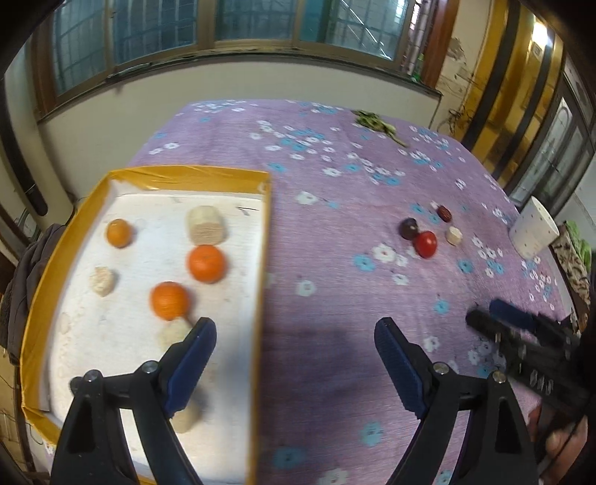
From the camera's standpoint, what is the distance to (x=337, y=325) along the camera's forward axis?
195 mm

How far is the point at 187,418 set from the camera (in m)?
0.120

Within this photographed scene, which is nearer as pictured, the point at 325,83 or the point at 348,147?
the point at 348,147

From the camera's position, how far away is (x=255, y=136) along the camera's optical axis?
0.371m

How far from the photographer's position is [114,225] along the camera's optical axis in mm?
188

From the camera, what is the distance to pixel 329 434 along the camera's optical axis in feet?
0.453

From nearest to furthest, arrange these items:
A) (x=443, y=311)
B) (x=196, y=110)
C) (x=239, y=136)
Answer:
(x=443, y=311), (x=239, y=136), (x=196, y=110)

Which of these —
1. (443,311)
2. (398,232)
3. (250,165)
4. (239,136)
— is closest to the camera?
(443,311)

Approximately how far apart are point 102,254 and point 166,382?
223 millimetres

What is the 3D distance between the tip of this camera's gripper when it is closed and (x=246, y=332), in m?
0.070

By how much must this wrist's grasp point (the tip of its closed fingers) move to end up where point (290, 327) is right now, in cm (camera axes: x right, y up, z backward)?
(-0.3, -2.5, -5.9)

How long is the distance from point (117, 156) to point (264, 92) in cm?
105.0

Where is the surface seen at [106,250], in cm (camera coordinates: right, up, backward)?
(-21.5, 0.8, -19.8)

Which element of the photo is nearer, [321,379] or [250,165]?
[321,379]

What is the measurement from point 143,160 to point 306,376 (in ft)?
1.320

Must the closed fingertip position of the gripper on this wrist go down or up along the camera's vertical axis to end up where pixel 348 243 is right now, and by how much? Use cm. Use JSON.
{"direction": "up", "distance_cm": 4.9}

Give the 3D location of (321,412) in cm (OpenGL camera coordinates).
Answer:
(2.1, -12.2, -14.9)

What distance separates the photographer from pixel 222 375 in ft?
0.515

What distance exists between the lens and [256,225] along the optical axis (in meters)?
0.250

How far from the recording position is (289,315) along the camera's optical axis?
0.196m

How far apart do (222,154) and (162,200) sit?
0.439 ft

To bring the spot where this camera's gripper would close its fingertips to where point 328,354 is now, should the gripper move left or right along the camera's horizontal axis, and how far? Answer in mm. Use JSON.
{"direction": "right", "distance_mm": 29}

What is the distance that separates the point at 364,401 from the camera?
0.511ft

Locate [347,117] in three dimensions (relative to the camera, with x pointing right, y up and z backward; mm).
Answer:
(136, 354, -493)

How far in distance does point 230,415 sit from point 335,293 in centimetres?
14.3

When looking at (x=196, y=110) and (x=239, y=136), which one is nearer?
(x=239, y=136)

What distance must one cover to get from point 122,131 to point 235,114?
1.176 m
